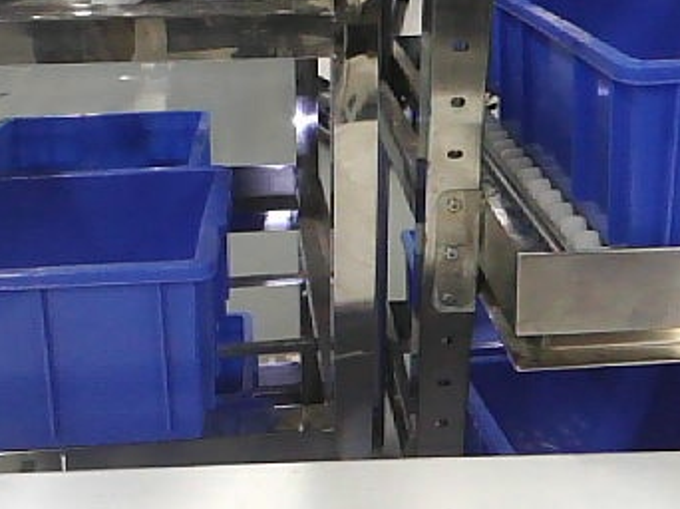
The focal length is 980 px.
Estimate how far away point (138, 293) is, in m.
0.844
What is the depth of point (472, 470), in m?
0.791
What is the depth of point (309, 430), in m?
0.933
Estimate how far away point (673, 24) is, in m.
1.181
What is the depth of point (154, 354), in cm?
86.7
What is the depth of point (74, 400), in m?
0.876
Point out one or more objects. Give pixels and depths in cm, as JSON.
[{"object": "blue bin", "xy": [80, 142], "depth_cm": 156.7}]
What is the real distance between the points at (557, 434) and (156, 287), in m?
0.777
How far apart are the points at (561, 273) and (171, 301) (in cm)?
33.6
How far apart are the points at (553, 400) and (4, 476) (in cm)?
84.5
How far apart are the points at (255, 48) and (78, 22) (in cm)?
13.6
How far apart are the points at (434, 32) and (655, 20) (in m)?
0.476
